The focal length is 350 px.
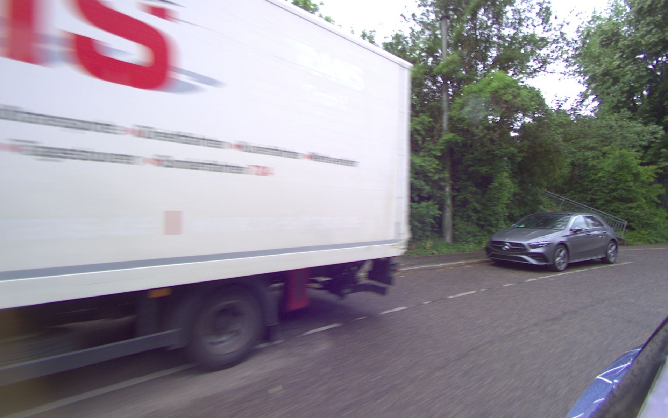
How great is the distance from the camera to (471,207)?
1330cm

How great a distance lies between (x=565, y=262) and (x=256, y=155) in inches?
339

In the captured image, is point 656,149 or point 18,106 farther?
point 656,149

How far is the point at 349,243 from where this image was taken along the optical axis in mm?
3925

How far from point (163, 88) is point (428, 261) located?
8.02 m

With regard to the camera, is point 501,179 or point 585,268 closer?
point 585,268

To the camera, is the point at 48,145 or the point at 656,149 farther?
the point at 656,149

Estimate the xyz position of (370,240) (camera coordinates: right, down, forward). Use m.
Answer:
(0.44, 0.36, 4.18)

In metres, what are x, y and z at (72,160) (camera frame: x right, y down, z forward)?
(-1.69, -0.30, 2.22)

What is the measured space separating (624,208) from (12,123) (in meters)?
23.2

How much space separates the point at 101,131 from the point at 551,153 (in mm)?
15767

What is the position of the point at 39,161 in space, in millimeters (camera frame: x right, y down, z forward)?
(-1803, -281, 2096)

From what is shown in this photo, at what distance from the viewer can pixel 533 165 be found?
14.4m

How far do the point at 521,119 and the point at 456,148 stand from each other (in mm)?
3117

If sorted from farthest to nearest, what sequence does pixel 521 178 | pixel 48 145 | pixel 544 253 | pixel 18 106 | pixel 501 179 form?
pixel 521 178, pixel 501 179, pixel 544 253, pixel 48 145, pixel 18 106

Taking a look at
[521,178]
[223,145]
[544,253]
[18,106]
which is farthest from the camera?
[521,178]

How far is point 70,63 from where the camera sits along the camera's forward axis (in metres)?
2.20

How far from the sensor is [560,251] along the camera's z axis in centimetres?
849

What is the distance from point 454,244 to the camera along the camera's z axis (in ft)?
41.1

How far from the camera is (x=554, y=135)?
12710 millimetres

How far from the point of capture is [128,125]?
2.43 meters

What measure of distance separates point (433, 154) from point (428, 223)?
2350 millimetres

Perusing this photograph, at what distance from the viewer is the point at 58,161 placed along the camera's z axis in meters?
2.17
